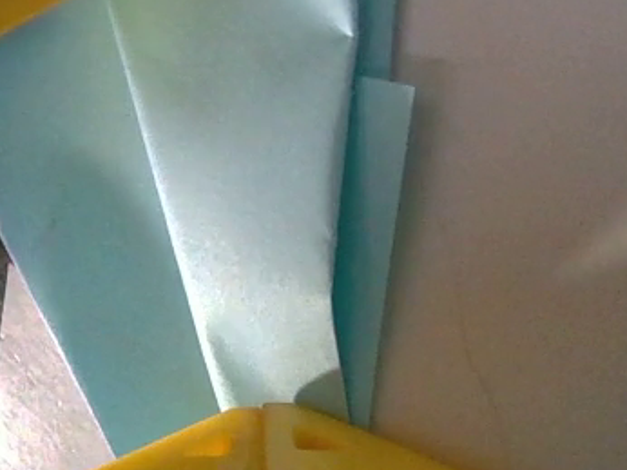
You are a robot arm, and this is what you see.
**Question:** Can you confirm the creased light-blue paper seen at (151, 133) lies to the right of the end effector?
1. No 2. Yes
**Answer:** 1

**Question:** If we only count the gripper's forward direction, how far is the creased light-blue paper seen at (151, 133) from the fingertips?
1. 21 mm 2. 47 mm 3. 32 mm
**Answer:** 1

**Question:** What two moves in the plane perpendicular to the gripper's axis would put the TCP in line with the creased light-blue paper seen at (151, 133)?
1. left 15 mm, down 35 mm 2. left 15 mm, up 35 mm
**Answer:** 2

